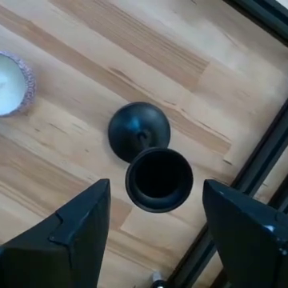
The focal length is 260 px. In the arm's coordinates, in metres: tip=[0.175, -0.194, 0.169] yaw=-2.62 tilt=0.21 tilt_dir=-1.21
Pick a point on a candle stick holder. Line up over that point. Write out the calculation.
Candle stick holder: pixel (148, 163)
Spot straight below the gripper: (156, 172)
Offset right in the picture ≈ -0.004 m
Offset up in the picture ≈ 0.005 m
Picture right, in the arm's axes = (cos(yaw), sin(yaw)) = (cos(-2.62), sin(-2.62)) = (-0.867, -0.498)
Picture up, in the arm's axes = (-sin(yaw), cos(yaw)) = (0.498, -0.867)
Move = offset right * picture right + offset up * picture up = -0.004 * (-0.867, -0.498) + 0.005 * (0.498, -0.867) = (0.006, -0.002) m
New position = tip + move = (0.175, -0.194) + (0.006, -0.002) = (0.181, -0.196) m
Distance to move = sqrt(0.006^2 + (-0.002)^2) = 0.006 m
Lined up before the move (within 0.02 m)? 0.006 < 0.02, so yes
